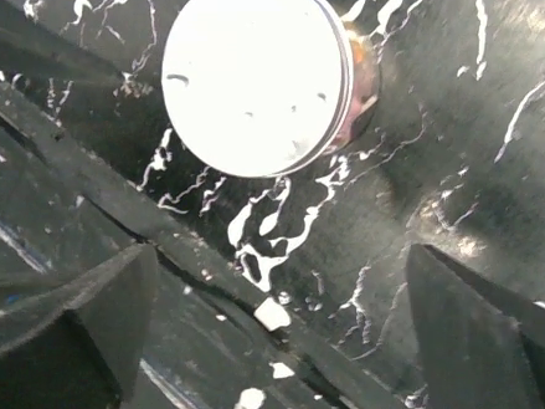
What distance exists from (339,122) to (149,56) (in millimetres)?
151

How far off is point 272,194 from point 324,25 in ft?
0.38

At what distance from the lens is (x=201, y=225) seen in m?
0.32

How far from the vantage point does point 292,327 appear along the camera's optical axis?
31.3 cm

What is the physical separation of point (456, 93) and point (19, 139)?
293mm

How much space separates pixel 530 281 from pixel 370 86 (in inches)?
4.63

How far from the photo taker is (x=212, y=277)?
13.38 inches

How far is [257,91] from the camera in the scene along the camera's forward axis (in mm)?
215

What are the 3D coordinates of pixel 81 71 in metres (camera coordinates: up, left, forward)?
(0.059, 0.085, 0.239)

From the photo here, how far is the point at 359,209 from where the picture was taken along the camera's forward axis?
0.906 ft

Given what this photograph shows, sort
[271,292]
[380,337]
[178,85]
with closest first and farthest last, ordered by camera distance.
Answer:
1. [178,85]
2. [380,337]
3. [271,292]

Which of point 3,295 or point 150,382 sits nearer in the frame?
point 3,295

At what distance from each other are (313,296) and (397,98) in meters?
0.12

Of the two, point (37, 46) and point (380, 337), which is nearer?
point (37, 46)

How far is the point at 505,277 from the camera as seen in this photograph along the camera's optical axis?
0.25m

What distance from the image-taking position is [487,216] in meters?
0.25

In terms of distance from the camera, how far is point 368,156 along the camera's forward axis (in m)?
0.27

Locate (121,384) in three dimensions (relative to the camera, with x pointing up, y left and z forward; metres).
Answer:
(-0.040, 0.033, 0.121)

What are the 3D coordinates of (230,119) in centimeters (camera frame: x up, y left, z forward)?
(3.5, 1.7, 22.3)

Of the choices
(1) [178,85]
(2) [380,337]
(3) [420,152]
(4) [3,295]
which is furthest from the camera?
(2) [380,337]

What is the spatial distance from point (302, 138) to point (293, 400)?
0.571ft

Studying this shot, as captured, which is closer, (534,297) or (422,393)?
(534,297)

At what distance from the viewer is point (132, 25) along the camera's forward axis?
0.32 meters
